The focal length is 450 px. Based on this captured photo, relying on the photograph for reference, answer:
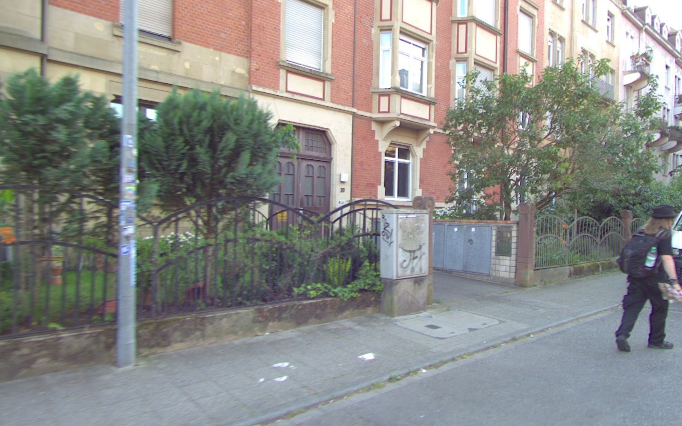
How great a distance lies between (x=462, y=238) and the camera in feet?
35.6

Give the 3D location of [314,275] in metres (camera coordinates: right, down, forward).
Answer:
(-0.43, 1.00, 7.47)

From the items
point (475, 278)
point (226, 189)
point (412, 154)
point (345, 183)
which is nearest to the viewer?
point (226, 189)

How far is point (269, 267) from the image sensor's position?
5.87 metres

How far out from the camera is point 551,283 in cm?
1001

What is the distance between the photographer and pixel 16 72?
14.4 ft

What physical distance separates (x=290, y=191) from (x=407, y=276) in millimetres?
7030

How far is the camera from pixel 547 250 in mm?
11595

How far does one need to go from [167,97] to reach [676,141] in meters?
41.7

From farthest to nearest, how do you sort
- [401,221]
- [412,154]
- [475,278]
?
1. [412,154]
2. [475,278]
3. [401,221]

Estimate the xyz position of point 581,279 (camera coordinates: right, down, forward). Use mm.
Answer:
(5764, 1535, 10757)

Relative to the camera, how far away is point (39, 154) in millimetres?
4083

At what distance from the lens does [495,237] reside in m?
10.2

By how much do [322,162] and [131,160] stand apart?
9.62 meters

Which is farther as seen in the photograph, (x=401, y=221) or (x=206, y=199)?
(x=401, y=221)

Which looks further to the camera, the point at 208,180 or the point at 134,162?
the point at 208,180

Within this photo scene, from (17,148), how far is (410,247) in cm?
477

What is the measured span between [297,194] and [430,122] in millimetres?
5693

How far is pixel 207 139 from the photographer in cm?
525

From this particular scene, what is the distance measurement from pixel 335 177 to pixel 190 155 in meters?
9.06

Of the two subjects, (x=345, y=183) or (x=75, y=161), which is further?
(x=345, y=183)

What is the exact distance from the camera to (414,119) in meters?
15.3

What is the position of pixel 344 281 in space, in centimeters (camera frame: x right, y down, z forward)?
(6, 99, 671)
